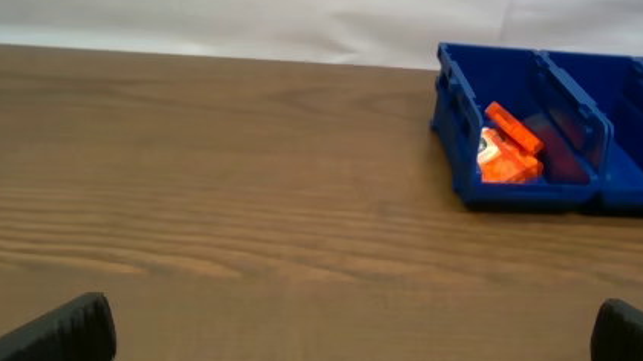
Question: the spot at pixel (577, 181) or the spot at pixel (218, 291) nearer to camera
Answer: spot at pixel (218, 291)

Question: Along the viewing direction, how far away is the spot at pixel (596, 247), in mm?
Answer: 365

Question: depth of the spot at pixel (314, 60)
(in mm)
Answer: 598

